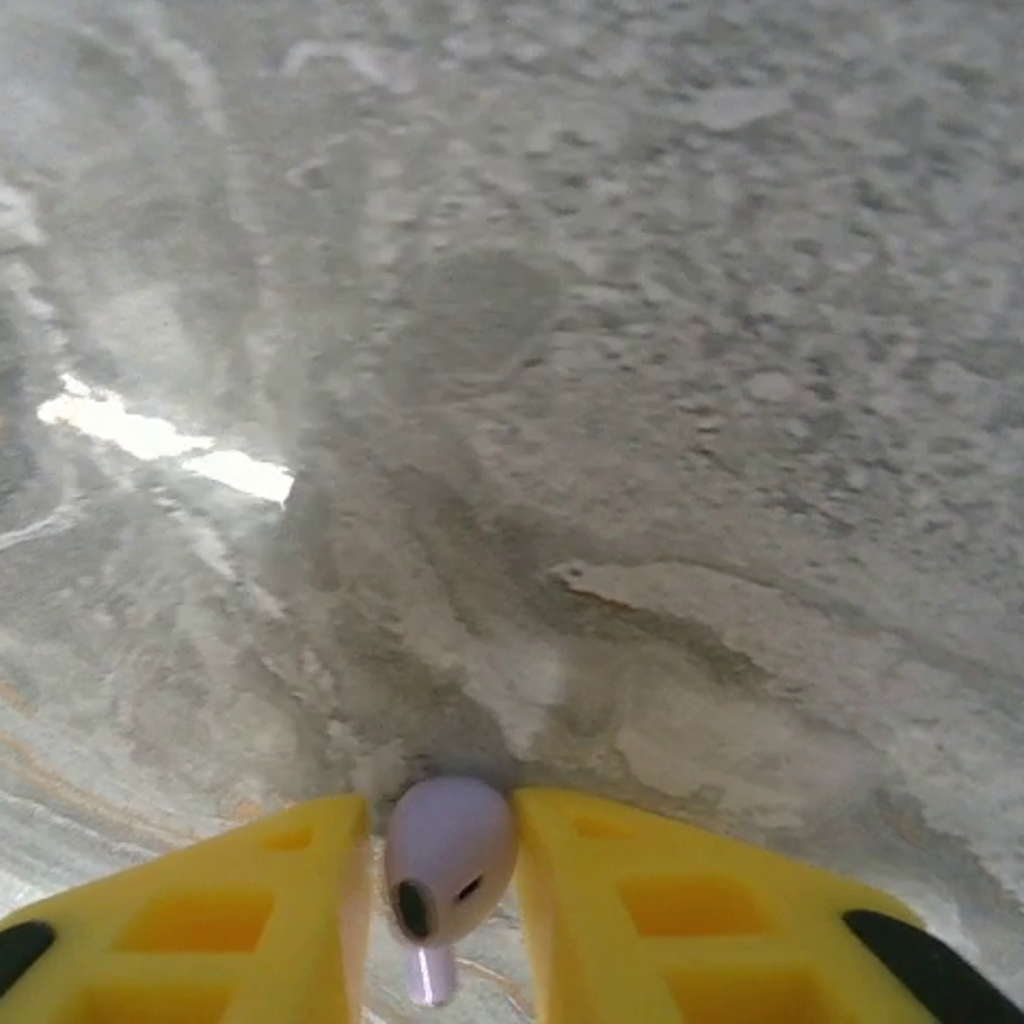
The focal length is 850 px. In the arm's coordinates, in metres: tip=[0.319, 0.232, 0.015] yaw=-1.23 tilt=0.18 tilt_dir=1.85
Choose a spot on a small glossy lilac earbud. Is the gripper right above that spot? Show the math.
Small glossy lilac earbud: at (450, 847)
Where the gripper would land: (447, 825)
Error right in the image ≈ 0.002 m
Error up in the image ≈ 0.006 m (as if seen from straight overhead; perspective puts the point's pixel below the landing spot)
Image right, in the arm's axes = (cos(yaw), sin(yaw)) = (cos(-1.23), sin(-1.23)) = (0.334, -0.942)
Image up, in the arm's axes = (-sin(yaw), cos(yaw)) = (0.942, 0.334)
Move = error right × image right + error up × image up = 0.002 × (0.334, -0.942) + 0.006 × (0.942, 0.334) = (0.006, 0.000) m
New position = tip + move = (0.319, 0.232) + (0.006, 0.000) = (0.325, 0.232) m
Length of the move = √(0.006² + 0.000²) = 0.006 m
Lined up (within 0.02 m)? 0.006 < 0.02, so yes
